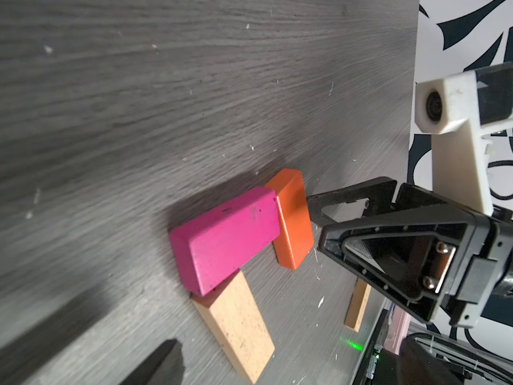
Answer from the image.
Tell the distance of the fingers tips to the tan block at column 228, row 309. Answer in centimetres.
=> About 4.9 cm straight-line.
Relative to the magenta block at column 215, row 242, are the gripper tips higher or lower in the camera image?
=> The gripper tips are lower in the camera image.
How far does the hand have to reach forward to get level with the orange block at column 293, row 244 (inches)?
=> Approx. 3.2 in.
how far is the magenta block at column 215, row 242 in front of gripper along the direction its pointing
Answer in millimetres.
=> 37 mm along the approach axis.
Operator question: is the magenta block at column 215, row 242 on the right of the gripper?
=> no
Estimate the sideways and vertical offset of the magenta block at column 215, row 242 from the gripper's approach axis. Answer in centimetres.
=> Move 3.1 cm left and 2.1 cm up.
